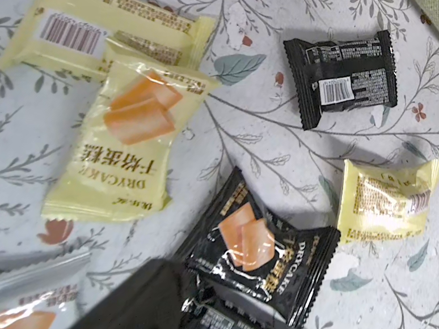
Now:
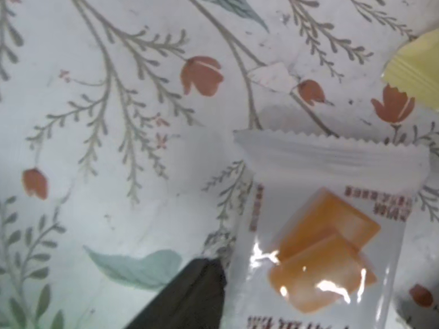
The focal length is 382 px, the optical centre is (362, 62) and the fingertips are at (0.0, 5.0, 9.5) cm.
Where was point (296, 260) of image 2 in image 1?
out of view
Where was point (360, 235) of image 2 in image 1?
[40, 326]
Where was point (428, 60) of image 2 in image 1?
[69, 194]
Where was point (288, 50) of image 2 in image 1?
out of view
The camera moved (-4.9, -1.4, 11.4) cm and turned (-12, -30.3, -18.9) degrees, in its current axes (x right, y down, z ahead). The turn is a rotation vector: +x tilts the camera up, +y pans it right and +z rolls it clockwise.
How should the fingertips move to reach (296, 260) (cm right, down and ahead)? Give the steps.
Match in image 1: out of view, so can't triangulate
Depth ≈ 10.1 cm
Right of the camera ≈ -1.7 cm
Down from the camera ≈ 4.9 cm
Offset = (right, down, depth) − fingertips = (-1.7, 4.9, 10.1) − (0.0, 5.0, 9.5) = (-1.7, -0.1, 0.6) cm
Between the fingers? maybe
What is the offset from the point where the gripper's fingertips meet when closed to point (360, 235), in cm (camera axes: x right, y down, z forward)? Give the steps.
Match in image 1: (40, 326)
Lens distortion: small
With the camera's turn undone = (40, 326) rotated by (12, 30.3, 18.9) degrees = (272, 123)
Parallax in y = 123 − 235 = -112 px
Pixels from centre = 123 − 62 = 61 px
Depth = (focal length × move down − pixels from centre × move ahead) / parallax = (382 × (-1.4) − 61 × 11.4) / (-112) = (-534.8 − 695.4) / (-112) = -1230.2 / (-112) = 11.0 cm
Right of the camera ≈ -0.1 cm
Down from the camera ≈ 4.7 cm
Offset = (right, down, depth) − fingertips = (-0.1, 4.7, 11.0) − (0.0, 5.0, 9.5) = (-0.1, -0.3, 1.5) cm
Between the fingers? maybe
